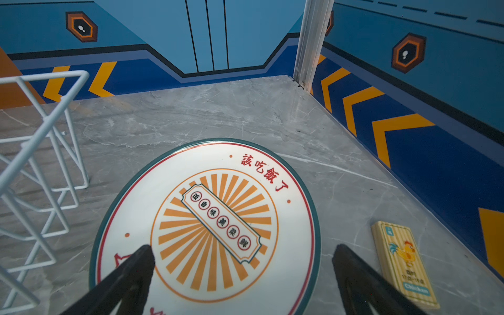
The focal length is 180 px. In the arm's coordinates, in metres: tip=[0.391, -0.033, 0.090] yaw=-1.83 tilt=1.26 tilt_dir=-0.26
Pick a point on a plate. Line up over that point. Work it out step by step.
Plate: at (213, 223)
Going straight down, the gripper lands at: (244, 279)
Error right in the picture ≈ -0.028 m
Error up in the picture ≈ 0.040 m
Picture right, in the arm's axes = (cos(yaw), sin(yaw)) = (cos(-1.83), sin(-1.83)) = (-0.256, -0.967)
Picture up, in the arm's axes = (-sin(yaw), cos(yaw)) = (0.967, -0.256)
Move = error right · picture right + error up · picture up = -0.028 · (-0.256, -0.967) + 0.040 · (0.967, -0.256) = (0.046, 0.017) m
Target = tip + move = (0.391, -0.033) + (0.046, 0.017) = (0.437, -0.016) m
Length of the move = √(0.046² + 0.017²) = 0.049 m
Already lined up (within 0.02 m)? 0.049 ≥ 0.02, so no
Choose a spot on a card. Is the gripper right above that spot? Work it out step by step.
Card: at (403, 262)
Going straight down, the gripper lands at: (244, 279)
Error right in the picture ≈ 0.138 m
Error up in the picture ≈ 0.013 m
Picture right, in the arm's axes = (cos(yaw), sin(yaw)) = (cos(-1.83), sin(-1.83)) = (-0.256, -0.967)
Picture up, in the arm's axes = (-sin(yaw), cos(yaw)) = (0.967, -0.256)
Move = error right · picture right + error up · picture up = 0.138 · (-0.256, -0.967) + 0.013 · (0.967, -0.256) = (-0.023, -0.137) m
Target = tip + move = (0.391, -0.033) + (-0.023, -0.137) = (0.368, -0.170) m
Length of the move = √((-0.023)² + (-0.137)²) = 0.139 m
Lined up (within 0.02 m)? 0.139 ≥ 0.02, so no
